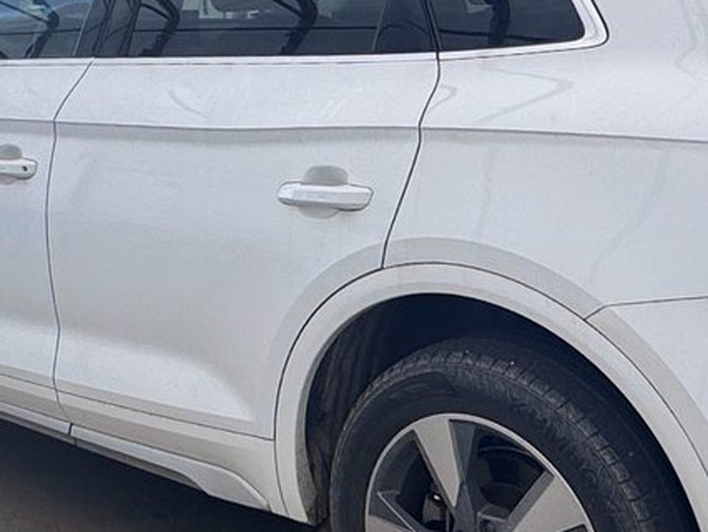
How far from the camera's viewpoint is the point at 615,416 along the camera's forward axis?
97.1 inches

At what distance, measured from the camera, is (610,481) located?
7.99ft

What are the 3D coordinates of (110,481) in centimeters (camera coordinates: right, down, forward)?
(-73, 65, 440)

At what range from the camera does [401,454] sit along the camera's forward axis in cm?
283

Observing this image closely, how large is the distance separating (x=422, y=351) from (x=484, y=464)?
0.81 feet

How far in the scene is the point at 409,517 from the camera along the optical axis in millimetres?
2867

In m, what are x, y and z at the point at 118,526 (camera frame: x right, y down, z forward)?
(-0.65, 0.72, 4.06)

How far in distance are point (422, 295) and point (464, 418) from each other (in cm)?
25

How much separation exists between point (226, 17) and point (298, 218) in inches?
23.8

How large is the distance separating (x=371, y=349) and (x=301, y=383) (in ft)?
0.52

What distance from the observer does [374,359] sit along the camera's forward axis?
299 centimetres

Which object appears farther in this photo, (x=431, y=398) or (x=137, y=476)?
(x=137, y=476)

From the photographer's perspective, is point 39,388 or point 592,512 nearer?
point 592,512

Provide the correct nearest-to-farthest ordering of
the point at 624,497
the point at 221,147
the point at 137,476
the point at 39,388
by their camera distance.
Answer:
the point at 624,497 → the point at 221,147 → the point at 39,388 → the point at 137,476

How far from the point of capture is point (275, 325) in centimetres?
300

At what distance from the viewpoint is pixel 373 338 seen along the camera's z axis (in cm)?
296

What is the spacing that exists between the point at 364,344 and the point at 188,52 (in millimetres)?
839

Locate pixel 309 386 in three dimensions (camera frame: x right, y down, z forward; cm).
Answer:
(-9, 25, 300)

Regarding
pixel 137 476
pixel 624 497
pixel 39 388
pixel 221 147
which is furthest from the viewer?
pixel 137 476

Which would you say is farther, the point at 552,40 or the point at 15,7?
the point at 15,7

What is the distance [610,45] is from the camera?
101 inches

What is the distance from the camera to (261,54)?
124 inches

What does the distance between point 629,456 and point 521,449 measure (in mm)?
259
